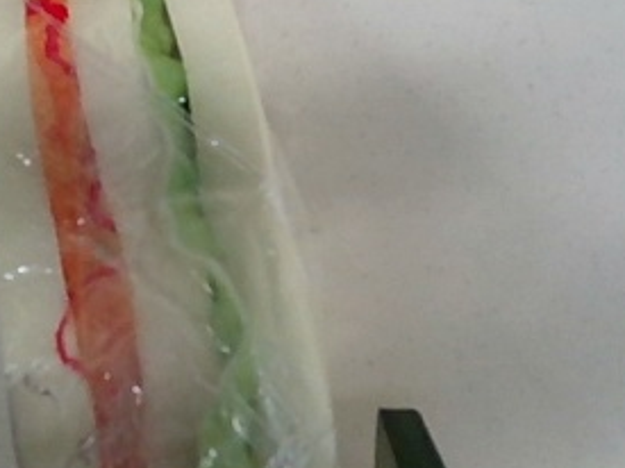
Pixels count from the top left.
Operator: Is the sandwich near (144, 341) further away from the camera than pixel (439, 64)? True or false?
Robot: false
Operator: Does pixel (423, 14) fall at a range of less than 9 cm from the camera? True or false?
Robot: false
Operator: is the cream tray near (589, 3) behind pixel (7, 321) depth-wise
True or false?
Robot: true
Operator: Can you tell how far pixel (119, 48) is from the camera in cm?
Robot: 14 cm
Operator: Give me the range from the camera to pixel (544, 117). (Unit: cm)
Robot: 18 cm
